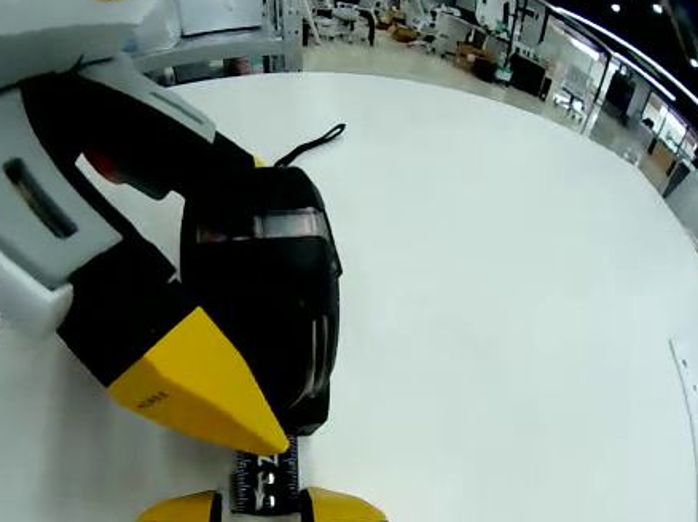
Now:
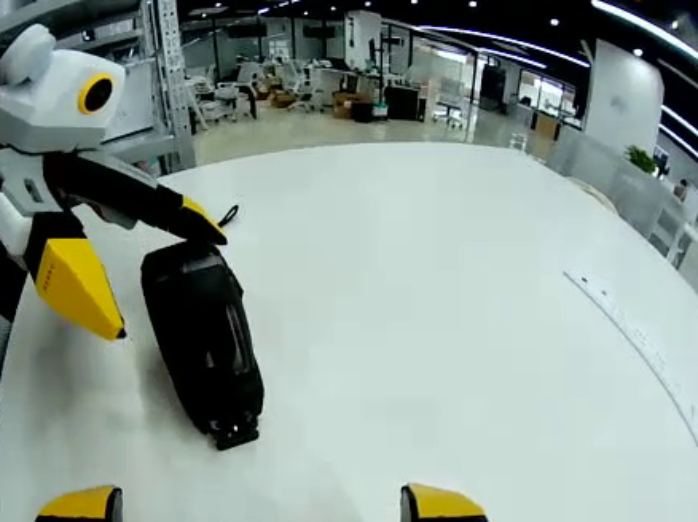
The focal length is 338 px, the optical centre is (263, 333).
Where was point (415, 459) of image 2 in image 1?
out of view
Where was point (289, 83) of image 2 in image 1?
[413, 20]
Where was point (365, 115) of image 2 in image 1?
[487, 74]
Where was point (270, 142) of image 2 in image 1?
[385, 69]
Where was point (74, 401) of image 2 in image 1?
hidden
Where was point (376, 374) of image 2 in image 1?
[466, 413]
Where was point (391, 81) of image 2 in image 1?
[519, 50]
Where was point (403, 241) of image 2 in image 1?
[532, 233]
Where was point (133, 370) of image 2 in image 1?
hidden
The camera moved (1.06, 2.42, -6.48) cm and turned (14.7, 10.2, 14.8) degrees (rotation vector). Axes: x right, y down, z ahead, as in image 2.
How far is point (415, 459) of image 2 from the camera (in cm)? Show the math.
Same point in image 1: out of view, so can't triangulate
Depth by eye ~ 16.5 cm
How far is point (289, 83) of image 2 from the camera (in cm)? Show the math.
Same point in image 1: (413, 20)
Lens distortion: too large to triangulate
Depth by eye ~ 396.5 cm
